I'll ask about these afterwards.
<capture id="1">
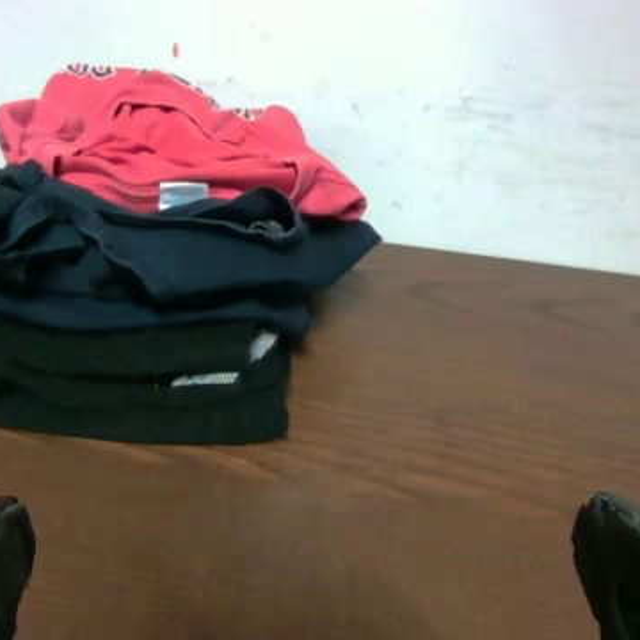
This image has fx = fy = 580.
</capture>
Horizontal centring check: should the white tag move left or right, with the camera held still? Right.
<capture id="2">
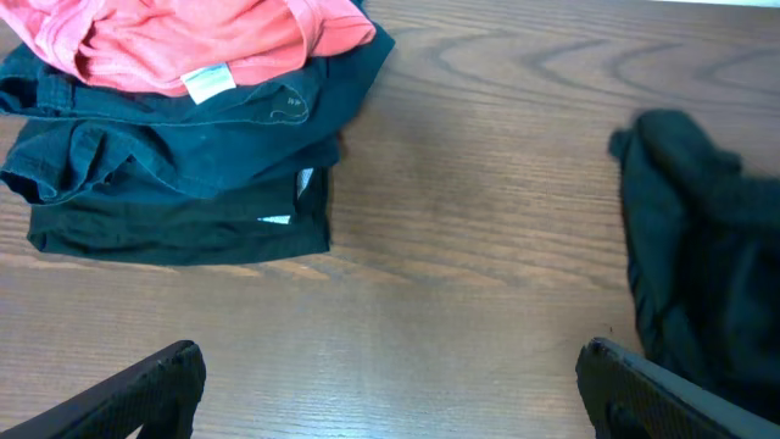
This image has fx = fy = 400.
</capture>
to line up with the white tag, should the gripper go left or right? Left.
